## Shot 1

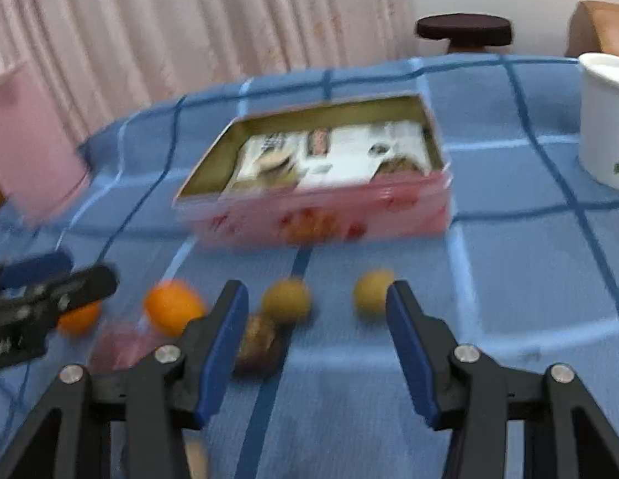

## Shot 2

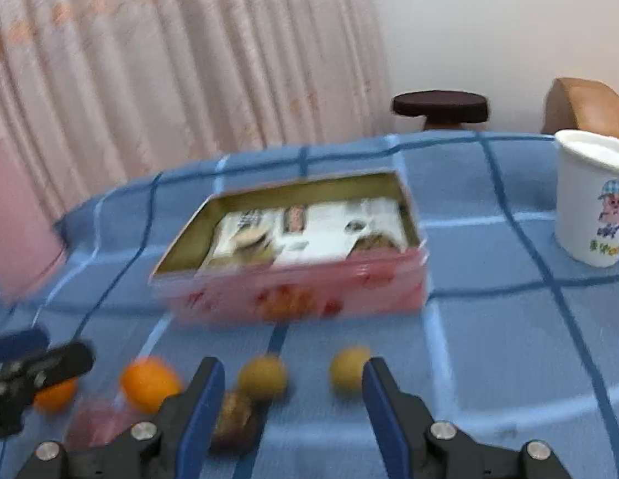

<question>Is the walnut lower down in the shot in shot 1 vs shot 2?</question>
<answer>no</answer>
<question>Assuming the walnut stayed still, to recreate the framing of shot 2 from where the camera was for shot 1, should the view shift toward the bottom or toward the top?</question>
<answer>toward the top</answer>
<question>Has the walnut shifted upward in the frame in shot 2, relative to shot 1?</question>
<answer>no</answer>
